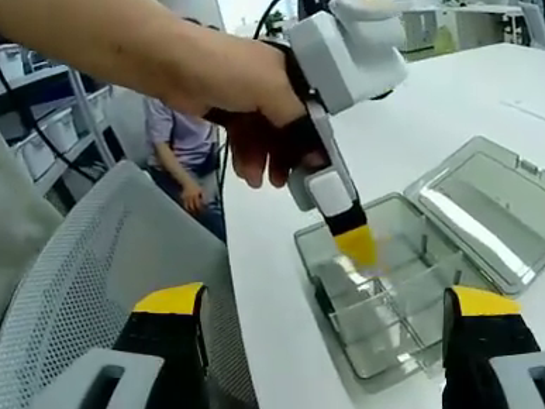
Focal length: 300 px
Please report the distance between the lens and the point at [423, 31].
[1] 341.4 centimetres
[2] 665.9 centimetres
[1]
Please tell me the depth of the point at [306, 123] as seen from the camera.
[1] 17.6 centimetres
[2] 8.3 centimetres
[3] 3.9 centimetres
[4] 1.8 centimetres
[1]
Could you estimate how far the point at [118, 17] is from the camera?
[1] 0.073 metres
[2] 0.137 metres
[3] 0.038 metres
[2]
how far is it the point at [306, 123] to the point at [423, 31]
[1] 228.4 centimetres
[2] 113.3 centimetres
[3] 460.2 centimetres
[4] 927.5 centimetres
[3]
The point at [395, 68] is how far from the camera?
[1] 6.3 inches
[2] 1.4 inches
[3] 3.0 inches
[1]
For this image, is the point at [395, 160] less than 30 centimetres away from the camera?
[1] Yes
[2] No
[2]
